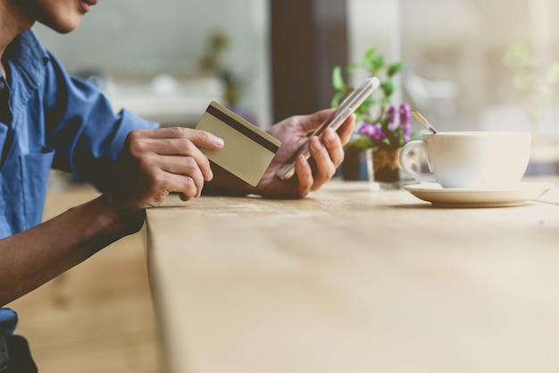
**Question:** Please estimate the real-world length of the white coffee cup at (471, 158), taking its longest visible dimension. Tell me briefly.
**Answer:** That's around 13.3 centimeters.

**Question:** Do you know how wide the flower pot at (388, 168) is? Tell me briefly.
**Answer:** Somewhere near 6.8 centimeters.

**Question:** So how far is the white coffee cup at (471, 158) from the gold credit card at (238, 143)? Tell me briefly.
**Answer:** About 24.0 centimeters apart.

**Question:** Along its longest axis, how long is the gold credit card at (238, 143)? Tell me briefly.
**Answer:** Looks like 8.7 centimeters.

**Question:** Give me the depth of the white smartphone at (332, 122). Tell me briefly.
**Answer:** The depth is 109.5 centimeters.

